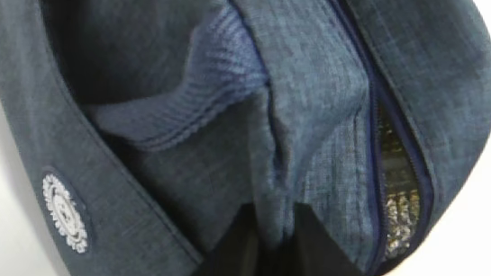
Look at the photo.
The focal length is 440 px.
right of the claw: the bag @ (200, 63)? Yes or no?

no

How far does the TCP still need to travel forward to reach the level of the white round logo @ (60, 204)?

45 millimeters

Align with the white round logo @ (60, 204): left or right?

left

